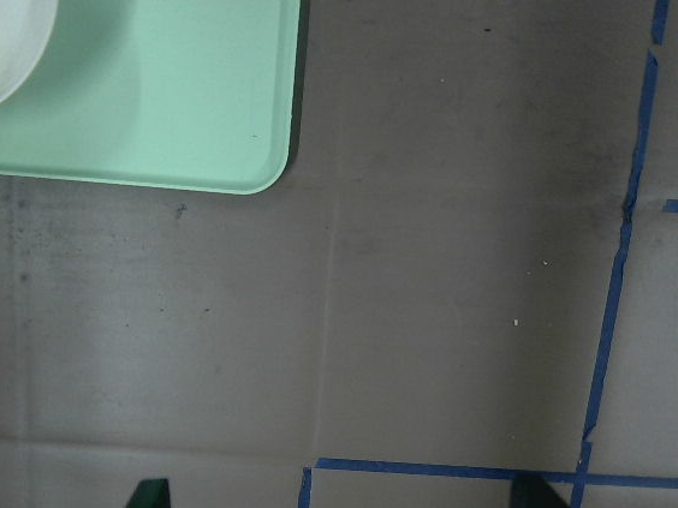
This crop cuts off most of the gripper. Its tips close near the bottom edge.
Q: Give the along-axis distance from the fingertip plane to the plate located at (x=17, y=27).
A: 10.7in
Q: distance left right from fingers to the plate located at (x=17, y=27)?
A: left 8.6in
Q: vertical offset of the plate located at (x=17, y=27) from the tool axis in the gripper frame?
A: up 9.0in
